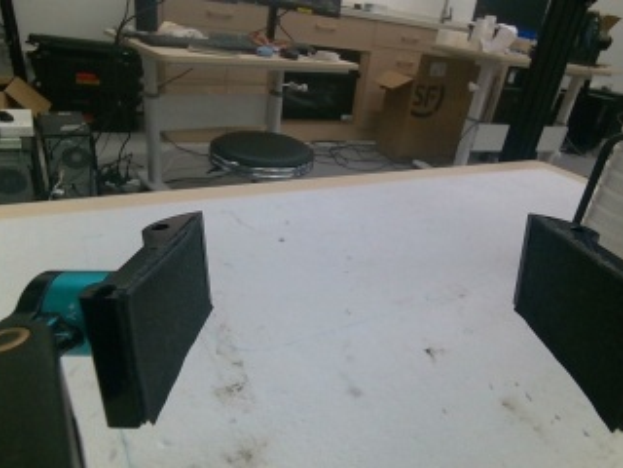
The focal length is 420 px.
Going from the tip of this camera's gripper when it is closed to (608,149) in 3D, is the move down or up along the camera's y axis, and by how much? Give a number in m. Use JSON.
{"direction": "up", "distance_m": 0.071}

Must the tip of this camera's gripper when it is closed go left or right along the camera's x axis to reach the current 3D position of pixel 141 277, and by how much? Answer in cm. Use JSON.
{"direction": "left", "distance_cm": 4.2}

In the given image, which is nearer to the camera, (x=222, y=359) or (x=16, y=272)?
(x=222, y=359)

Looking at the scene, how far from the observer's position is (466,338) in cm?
27.3

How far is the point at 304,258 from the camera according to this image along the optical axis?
33.8cm

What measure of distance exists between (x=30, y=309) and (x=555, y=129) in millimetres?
2878

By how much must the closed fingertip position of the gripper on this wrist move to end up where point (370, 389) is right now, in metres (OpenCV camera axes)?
(0.019, 0.076, 0.113)

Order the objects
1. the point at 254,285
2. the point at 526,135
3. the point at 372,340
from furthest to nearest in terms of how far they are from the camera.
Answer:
the point at 526,135
the point at 254,285
the point at 372,340

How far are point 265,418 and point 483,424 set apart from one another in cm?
11.1

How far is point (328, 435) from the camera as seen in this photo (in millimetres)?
199

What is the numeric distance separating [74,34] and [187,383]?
293.9 centimetres

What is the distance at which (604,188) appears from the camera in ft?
1.044

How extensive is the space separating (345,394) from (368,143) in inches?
113.40

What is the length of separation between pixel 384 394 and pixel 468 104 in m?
2.734

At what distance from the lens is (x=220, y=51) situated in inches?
56.09

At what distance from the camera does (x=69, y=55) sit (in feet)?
7.514

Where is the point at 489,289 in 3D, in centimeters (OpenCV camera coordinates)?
(14.0, 4.4, 32.8)

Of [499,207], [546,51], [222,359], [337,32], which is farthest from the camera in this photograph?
[337,32]

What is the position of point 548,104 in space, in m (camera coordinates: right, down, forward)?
(0.781, -0.427, 1.360)

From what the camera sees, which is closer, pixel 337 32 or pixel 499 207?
pixel 499 207

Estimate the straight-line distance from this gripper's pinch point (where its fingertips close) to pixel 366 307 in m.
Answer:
0.184

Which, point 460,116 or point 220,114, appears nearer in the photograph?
point 220,114

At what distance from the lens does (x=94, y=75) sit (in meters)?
2.340

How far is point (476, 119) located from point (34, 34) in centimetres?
238.1

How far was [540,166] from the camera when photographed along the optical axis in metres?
0.672

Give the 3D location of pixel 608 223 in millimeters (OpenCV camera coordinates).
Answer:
(227, -8, 313)

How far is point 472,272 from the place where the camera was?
35.0 cm
